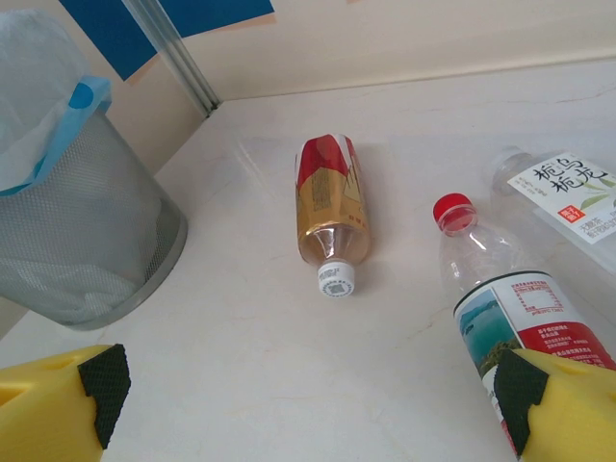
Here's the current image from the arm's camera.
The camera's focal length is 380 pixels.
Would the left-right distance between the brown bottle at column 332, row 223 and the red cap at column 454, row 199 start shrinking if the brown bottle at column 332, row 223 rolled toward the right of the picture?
Yes.

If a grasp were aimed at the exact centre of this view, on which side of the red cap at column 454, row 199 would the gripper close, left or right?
Left.

